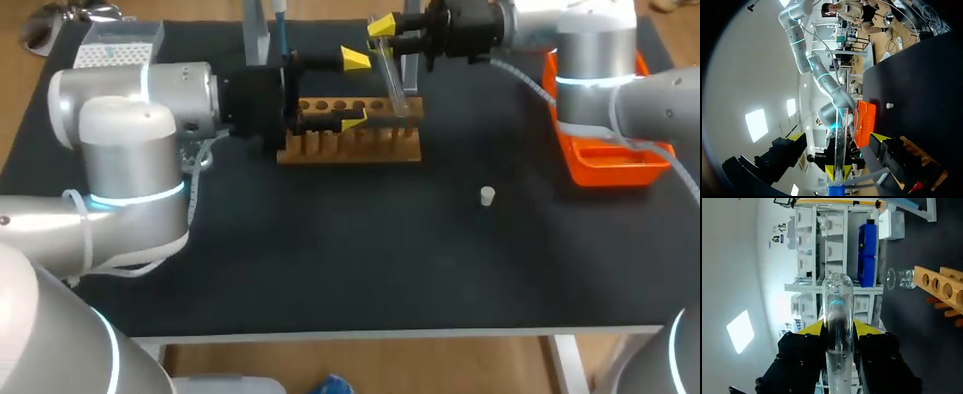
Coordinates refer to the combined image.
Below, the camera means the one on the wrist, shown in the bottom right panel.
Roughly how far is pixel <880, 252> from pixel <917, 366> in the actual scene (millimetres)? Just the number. 1834
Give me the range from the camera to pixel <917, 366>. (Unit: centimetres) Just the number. 32.0
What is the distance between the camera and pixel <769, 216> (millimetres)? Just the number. 2095
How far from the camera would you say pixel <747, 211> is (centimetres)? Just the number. 176.0
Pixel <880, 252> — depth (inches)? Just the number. 74.1
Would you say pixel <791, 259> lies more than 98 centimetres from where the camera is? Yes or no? Yes.
